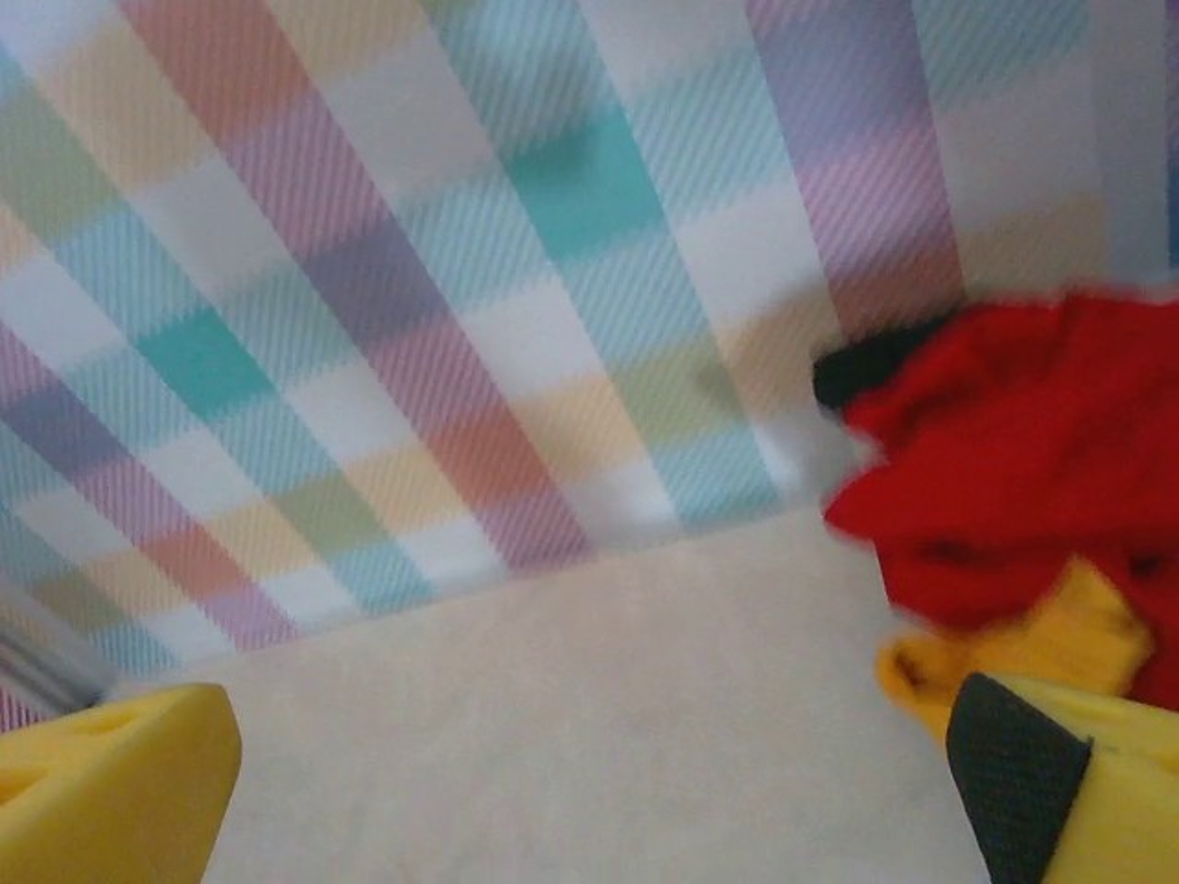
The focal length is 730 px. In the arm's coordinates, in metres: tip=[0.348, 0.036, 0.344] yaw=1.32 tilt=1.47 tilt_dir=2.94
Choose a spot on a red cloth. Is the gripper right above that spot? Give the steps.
Red cloth: at (1025, 431)
Where the gripper would land: below the image
Gap right in the image ≈ 0.144 m
Gap up in the image ≈ 0.222 m
Image right, in the arm's axes = (cos(yaw), sin(yaw)) = (cos(1.32), sin(1.32)) = (0.248, 0.969)
Image up, in the arm's axes = (-sin(yaw), cos(yaw)) = (-0.969, 0.248)
Move = gap right · image right + gap up · image up = 0.144 · (0.248, 0.969) + 0.222 · (-0.969, 0.248) = (-0.179, 0.195) m
Goal = tip + move = (0.348, 0.036) + (-0.179, 0.195) = (0.169, 0.231) m
Length of the move = √((-0.179)² + 0.195²) = 0.265 m
Lined up (within 0.02 m)? 0.265 ≥ 0.02, so no
